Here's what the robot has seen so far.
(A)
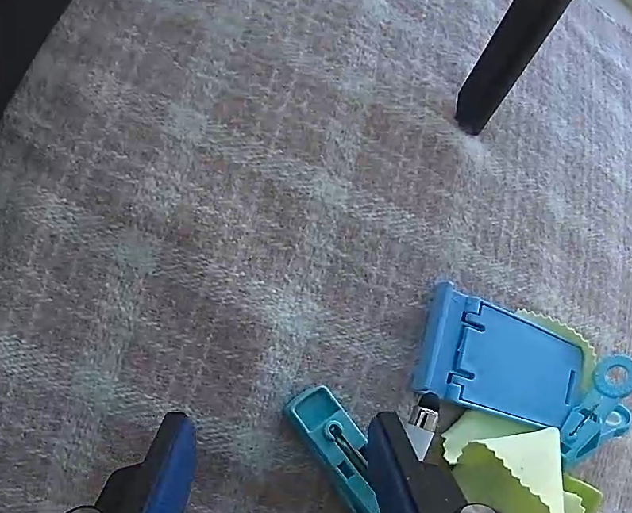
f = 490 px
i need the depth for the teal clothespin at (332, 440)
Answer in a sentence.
Looking through the camera, the teal clothespin at (332, 440) is about 5.1 in away.
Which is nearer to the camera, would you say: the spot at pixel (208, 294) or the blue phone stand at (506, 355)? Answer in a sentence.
Between the spot at pixel (208, 294) and the blue phone stand at (506, 355), the lens is nearest to the spot at pixel (208, 294).
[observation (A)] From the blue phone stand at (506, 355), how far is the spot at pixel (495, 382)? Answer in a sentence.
The distance separating the blue phone stand at (506, 355) and the spot at pixel (495, 382) is roughly 0.4 in.
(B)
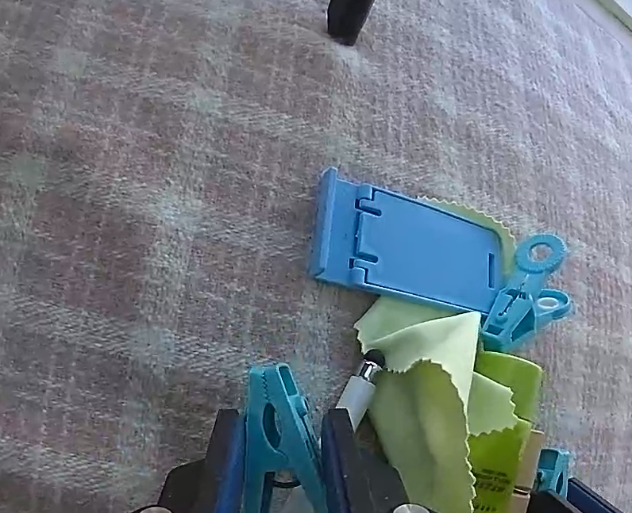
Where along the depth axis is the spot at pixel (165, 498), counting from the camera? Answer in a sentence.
The distance from the camera to the spot at pixel (165, 498) is 3.2 in.
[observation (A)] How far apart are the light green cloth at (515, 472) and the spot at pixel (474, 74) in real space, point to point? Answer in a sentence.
The straight-line distance between the light green cloth at (515, 472) and the spot at pixel (474, 74) is 5.2 in.
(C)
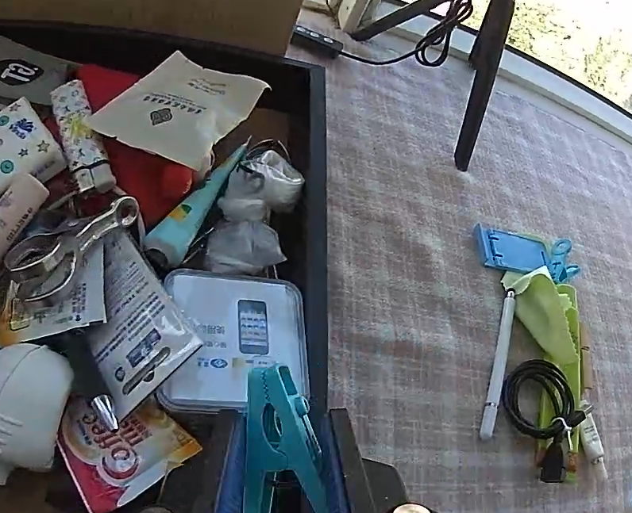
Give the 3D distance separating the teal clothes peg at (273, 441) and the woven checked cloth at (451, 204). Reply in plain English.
Straight-line distance, the teal clothes peg at (273, 441) to the woven checked cloth at (451, 204): 12.6 in.
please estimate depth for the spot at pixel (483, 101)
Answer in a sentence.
By my estimate, the spot at pixel (483, 101) is 15.2 in from the camera.
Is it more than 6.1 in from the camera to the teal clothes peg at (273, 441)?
no
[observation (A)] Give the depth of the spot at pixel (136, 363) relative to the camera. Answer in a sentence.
Measured from the camera, the spot at pixel (136, 363) is 4.8 in away.
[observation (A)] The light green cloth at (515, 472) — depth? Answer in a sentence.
From where the picture was taken, the light green cloth at (515, 472) is about 4.9 in away.
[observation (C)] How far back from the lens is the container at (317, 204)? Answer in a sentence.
The container at (317, 204) appears at a camera distance of 11.1 in.
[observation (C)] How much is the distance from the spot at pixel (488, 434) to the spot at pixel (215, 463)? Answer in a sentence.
A straight line from the spot at pixel (488, 434) to the spot at pixel (215, 463) would be 10.0 in long.
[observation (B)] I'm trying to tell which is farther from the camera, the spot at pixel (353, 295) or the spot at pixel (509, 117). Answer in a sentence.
Between the spot at pixel (353, 295) and the spot at pixel (509, 117), the more distant from the lens is the spot at pixel (509, 117).
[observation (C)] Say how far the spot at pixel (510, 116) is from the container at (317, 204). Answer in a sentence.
Measured in 3D, the distance from the spot at pixel (510, 116) to the container at (317, 204) is 13.1 in.
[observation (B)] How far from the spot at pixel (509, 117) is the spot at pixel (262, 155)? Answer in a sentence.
The distance of the spot at pixel (262, 155) from the spot at pixel (509, 117) is about 4.5 in.
